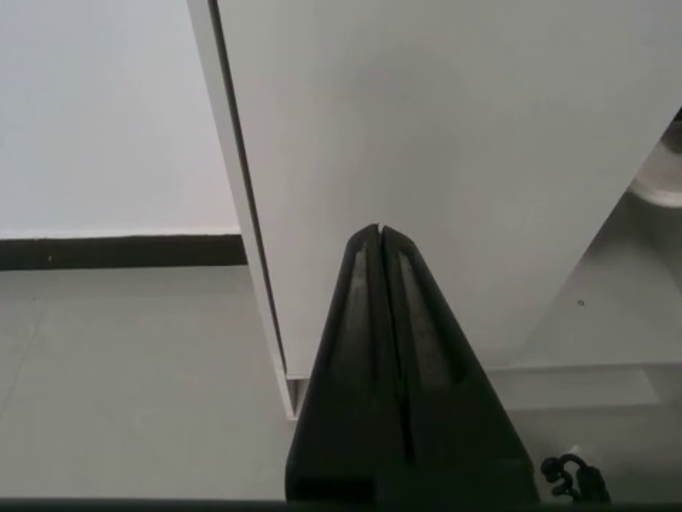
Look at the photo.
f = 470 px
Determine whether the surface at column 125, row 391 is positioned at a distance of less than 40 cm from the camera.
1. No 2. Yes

1.

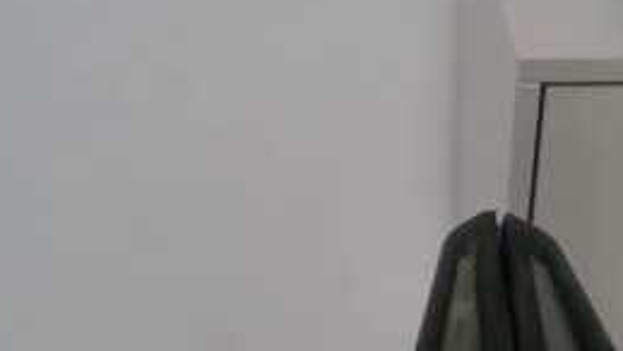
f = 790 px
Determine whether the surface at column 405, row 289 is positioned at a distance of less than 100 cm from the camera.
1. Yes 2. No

1.

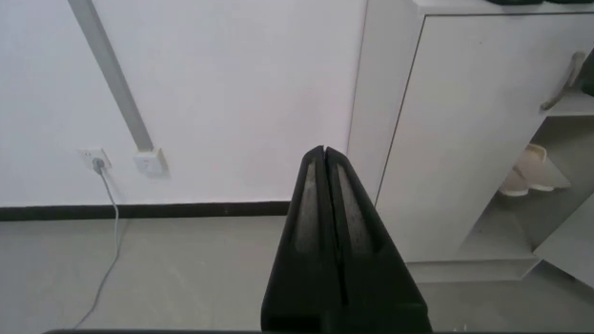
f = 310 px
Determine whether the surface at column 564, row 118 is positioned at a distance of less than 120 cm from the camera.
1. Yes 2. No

1.

